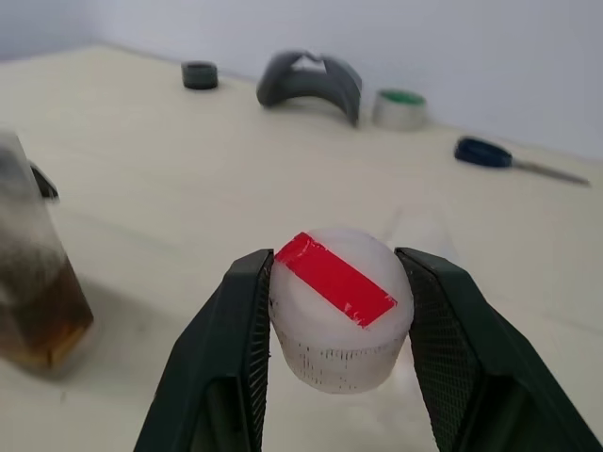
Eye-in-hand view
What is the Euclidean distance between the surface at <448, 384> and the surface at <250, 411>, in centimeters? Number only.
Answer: 4
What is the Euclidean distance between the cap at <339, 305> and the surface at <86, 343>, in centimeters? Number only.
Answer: 22
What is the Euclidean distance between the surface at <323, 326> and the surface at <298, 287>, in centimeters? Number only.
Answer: 1
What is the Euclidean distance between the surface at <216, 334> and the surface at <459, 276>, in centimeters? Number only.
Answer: 5
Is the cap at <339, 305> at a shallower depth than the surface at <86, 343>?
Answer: Yes.
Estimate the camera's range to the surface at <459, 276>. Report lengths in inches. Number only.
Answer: 3
